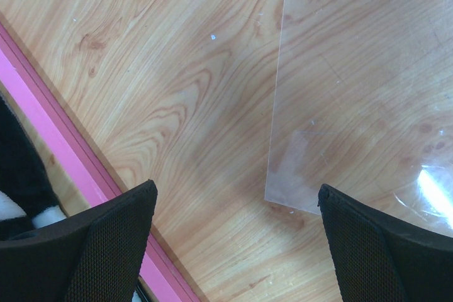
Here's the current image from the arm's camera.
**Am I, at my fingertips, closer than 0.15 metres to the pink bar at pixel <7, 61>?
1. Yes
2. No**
2

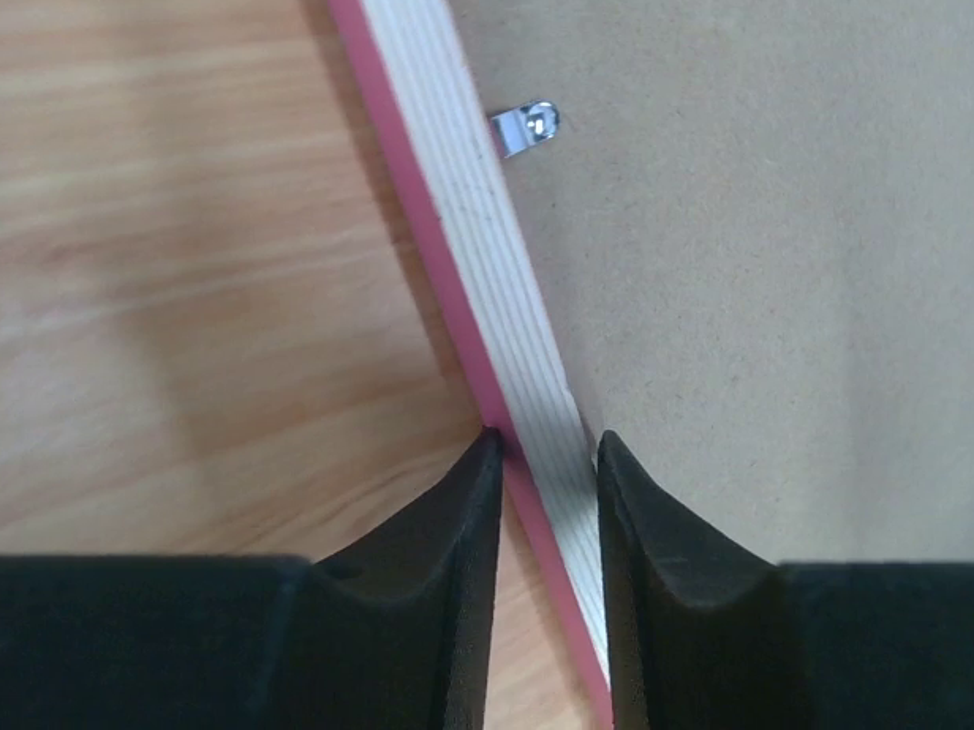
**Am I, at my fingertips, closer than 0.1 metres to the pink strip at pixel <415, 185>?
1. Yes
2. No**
1

